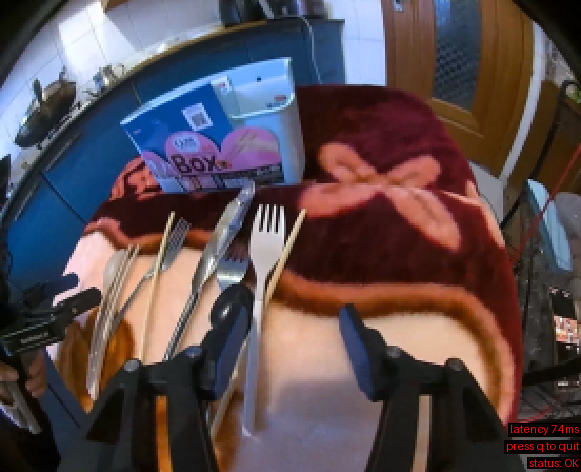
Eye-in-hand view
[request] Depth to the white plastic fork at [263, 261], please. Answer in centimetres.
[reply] About 15.7 cm
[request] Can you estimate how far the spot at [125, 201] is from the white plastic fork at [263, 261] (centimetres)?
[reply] About 27.0 cm
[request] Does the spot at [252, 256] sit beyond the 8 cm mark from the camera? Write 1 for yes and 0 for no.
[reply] 1
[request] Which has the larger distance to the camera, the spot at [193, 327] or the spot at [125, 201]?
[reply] The spot at [125, 201]
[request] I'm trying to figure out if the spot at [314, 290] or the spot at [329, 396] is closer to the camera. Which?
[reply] The spot at [329, 396]
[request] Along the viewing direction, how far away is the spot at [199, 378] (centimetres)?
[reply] About 6.6 cm
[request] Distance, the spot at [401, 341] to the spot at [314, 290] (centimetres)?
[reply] About 6.6 cm
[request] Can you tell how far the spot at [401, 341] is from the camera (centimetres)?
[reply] About 11.6 cm
